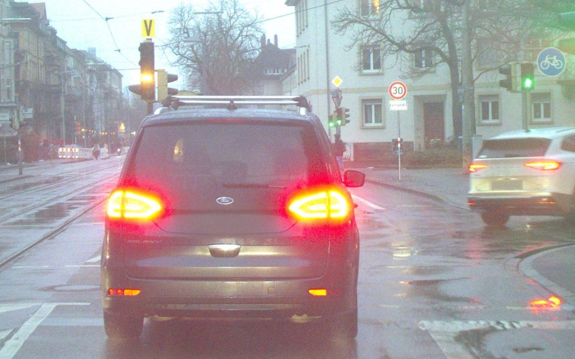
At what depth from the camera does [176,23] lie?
1108 inches

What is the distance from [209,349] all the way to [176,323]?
0.90 feet

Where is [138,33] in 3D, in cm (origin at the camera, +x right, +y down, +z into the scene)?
(-281, -274, 2801)

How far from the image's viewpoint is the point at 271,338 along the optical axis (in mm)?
9717

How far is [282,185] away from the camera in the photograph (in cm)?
973

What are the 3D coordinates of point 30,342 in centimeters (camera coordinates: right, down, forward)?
(-178, 113, 1035)

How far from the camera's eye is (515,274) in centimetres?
1622

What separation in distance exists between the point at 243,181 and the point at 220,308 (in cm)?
85

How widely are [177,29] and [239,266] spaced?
18.9 meters

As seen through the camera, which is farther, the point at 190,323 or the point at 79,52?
the point at 79,52

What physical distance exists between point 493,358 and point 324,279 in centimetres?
148

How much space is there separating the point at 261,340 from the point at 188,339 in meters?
0.47

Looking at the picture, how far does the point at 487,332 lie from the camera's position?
11.5 meters

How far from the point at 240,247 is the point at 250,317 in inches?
18.2

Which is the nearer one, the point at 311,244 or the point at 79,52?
the point at 311,244

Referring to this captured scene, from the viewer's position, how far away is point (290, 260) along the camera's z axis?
964 cm

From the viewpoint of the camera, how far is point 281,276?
379 inches

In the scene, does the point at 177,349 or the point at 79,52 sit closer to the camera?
the point at 177,349

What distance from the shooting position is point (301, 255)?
962cm

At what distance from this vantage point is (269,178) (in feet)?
31.7

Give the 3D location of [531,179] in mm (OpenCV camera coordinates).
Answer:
(3786, 5, 22871)
